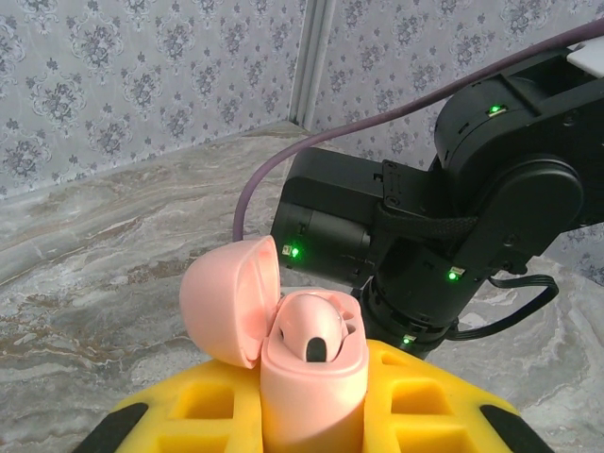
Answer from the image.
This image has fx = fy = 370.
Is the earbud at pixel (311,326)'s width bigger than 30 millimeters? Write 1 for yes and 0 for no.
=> 0
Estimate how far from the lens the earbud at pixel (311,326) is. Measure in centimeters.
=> Approx. 5.9 centimeters
